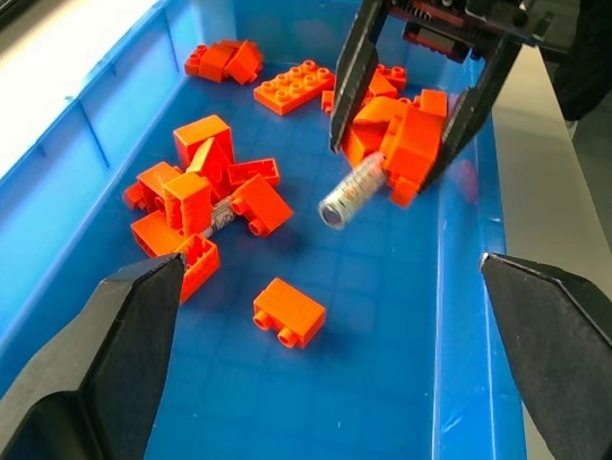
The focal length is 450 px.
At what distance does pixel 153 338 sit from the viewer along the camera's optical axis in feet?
0.267

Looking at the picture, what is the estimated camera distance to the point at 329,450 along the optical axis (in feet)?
0.595

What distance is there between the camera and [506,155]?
0.312 m

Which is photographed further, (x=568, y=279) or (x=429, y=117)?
(x=429, y=117)

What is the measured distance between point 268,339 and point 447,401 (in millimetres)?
84

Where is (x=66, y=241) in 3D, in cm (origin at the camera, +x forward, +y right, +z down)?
(23.5, -12.8, 0.6)

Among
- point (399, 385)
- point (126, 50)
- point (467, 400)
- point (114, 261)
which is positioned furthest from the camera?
point (126, 50)

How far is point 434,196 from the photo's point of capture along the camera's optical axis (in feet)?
0.891

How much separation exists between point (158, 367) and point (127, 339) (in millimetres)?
17

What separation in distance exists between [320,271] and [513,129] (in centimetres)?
19.9

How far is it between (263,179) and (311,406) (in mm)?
124

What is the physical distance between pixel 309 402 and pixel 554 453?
13.1 cm

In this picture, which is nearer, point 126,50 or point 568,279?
point 568,279

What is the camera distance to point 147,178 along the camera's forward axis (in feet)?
0.805

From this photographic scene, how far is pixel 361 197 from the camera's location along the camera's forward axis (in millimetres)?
246

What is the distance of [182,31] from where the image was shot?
13.37 inches

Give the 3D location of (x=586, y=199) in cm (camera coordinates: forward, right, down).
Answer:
(29.0, 18.1, -1.9)

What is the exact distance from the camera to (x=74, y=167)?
0.782 feet

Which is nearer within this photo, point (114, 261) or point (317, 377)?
point (317, 377)

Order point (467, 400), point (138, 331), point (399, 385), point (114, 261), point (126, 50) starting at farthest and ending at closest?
point (126, 50) > point (114, 261) > point (399, 385) > point (467, 400) > point (138, 331)

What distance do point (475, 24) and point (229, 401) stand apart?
0.202 m

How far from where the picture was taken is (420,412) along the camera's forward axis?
0.192 metres

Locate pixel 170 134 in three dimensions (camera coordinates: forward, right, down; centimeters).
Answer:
(30.4, -9.2, -6.5)
